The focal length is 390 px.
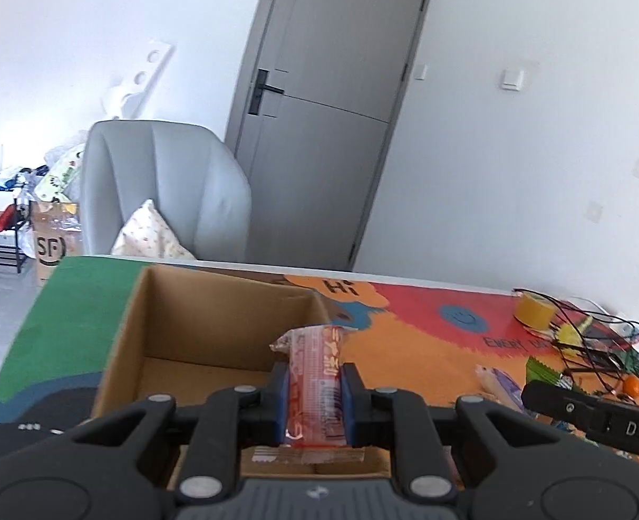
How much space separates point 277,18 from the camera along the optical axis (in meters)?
1.670

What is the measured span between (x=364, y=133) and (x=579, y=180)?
1285mm

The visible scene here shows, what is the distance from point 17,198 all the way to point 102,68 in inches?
28.68

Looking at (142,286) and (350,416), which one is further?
(142,286)

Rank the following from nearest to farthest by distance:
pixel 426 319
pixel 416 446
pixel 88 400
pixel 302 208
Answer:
1. pixel 416 446
2. pixel 88 400
3. pixel 426 319
4. pixel 302 208

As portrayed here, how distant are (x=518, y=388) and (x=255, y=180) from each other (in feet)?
5.819

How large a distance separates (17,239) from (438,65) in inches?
88.37

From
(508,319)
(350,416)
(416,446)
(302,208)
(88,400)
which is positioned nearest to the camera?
(416,446)

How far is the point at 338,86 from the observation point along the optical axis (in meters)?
1.912

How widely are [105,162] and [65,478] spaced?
0.837 meters

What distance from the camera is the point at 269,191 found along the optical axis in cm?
204.4

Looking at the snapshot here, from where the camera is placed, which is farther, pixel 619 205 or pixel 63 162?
pixel 63 162

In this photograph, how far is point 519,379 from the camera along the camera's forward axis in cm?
49.4

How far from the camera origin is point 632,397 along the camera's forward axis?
1.616 ft

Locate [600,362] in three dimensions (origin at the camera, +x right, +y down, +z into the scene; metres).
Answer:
(0.545, 0.191, 0.598)

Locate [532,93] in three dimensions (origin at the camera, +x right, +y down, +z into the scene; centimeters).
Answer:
(75.6, -60.1, 116.5)

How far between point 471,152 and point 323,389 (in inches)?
61.45

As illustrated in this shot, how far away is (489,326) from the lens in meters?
0.635

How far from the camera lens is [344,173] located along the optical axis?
6.988 feet

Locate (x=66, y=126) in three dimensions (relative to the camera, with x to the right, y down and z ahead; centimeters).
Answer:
(-123.1, -66.7, 155.8)

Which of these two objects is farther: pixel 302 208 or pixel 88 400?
pixel 302 208

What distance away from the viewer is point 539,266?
111.4cm

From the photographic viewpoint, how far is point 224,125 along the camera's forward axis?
1825 mm
